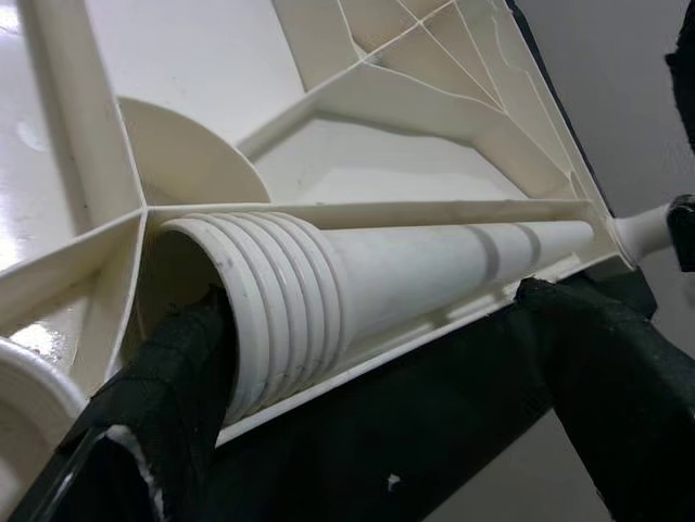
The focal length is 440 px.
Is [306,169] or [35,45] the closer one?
[35,45]

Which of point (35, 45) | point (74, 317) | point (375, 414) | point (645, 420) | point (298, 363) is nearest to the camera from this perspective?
point (645, 420)

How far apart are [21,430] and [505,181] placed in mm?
306

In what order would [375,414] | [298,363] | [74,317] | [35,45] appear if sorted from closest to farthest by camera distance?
[298,363]
[74,317]
[35,45]
[375,414]

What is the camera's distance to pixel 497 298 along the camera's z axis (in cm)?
22.4

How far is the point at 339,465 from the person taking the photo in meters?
0.165

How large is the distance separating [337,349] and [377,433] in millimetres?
97

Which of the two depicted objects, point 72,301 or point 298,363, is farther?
point 72,301

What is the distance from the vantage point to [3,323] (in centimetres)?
10.2

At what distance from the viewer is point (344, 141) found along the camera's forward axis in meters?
0.216

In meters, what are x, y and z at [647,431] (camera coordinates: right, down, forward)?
(0.043, 0.025, 0.064)

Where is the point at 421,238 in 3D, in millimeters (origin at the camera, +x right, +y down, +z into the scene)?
(22, -8, 141)

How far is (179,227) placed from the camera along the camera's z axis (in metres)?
0.087

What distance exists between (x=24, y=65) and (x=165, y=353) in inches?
4.82

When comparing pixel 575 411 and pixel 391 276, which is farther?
pixel 391 276

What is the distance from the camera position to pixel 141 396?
0.061 meters

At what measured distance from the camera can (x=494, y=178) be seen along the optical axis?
1.017ft

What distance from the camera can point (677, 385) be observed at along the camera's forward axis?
62 mm

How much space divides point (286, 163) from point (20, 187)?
95mm

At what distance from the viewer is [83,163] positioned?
0.130m

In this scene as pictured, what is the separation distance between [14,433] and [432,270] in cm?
11.3

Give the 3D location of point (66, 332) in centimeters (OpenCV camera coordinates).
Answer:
(-7.3, 1.8, 11.2)
